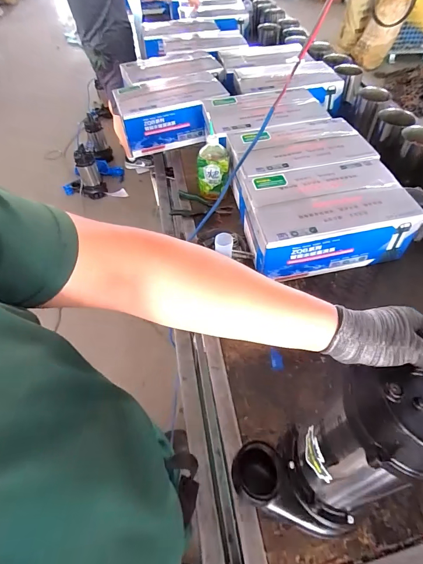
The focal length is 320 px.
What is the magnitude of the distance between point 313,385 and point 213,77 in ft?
3.834

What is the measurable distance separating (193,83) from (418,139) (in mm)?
821

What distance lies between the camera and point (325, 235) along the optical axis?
2.374 ft

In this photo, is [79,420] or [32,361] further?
[79,420]

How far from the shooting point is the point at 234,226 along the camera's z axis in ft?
3.277

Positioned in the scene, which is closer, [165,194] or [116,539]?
[116,539]

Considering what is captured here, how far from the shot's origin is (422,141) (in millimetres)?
944

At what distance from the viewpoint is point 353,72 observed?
3.931 ft

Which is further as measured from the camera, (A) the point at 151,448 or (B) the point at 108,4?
(B) the point at 108,4

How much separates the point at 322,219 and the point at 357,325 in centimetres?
42.4

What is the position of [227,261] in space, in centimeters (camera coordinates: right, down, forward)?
(2.0, -2.9, 37.8)

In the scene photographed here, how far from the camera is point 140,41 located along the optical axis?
5.312 ft

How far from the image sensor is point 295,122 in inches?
38.92

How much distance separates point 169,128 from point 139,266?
95.3 centimetres

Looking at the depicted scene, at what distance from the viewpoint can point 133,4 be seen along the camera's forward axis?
6.370ft

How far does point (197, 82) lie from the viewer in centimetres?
115.1

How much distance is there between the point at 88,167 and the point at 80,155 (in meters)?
0.085

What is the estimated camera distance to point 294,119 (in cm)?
99.5

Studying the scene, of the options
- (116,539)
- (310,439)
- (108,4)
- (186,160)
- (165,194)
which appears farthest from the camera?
(108,4)

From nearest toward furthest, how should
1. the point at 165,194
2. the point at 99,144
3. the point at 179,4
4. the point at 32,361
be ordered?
the point at 32,361 → the point at 165,194 → the point at 179,4 → the point at 99,144

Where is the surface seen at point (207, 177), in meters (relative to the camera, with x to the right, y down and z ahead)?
(-0.010, -0.335, 0.967)

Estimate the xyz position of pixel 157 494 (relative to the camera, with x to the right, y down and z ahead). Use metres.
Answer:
(-0.054, 0.210, 0.377)

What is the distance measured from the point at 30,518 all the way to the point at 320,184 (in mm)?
798
